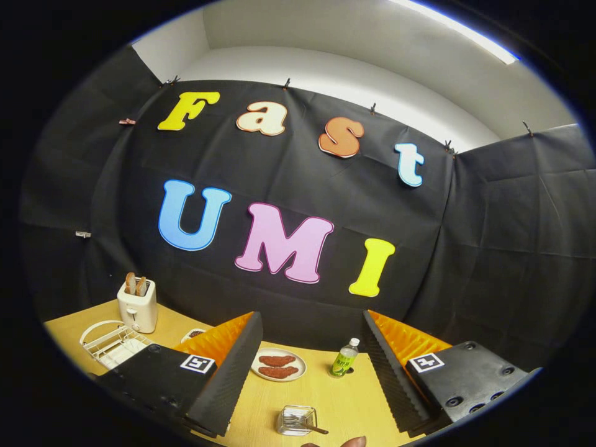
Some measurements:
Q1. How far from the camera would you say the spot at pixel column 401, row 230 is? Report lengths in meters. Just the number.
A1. 0.874

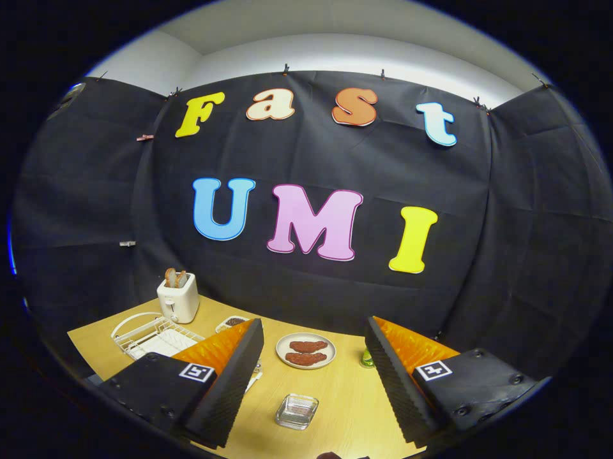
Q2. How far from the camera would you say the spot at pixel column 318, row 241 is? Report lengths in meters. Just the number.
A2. 0.813

